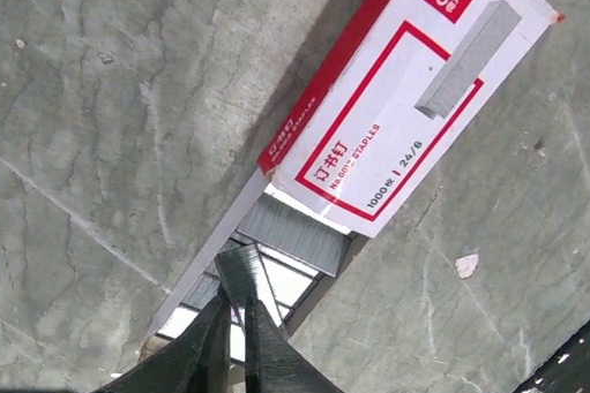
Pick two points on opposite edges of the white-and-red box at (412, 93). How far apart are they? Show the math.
Real size ≈ 3.7 cm
Edges: (343, 34), (459, 132)
Size in pixels = √((459 - 343)² + (132 - 34)²) = 152 px
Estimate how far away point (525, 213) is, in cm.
16.5
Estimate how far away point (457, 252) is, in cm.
16.8
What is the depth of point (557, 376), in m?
0.217
